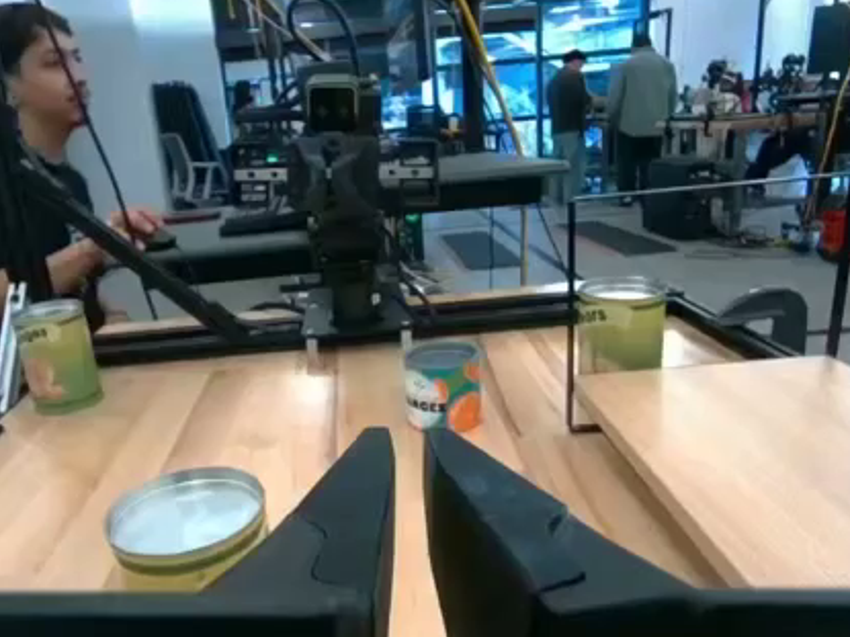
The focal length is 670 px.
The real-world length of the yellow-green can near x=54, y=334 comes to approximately 10.8 cm.
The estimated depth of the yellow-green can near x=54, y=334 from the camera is 62.7 cm.
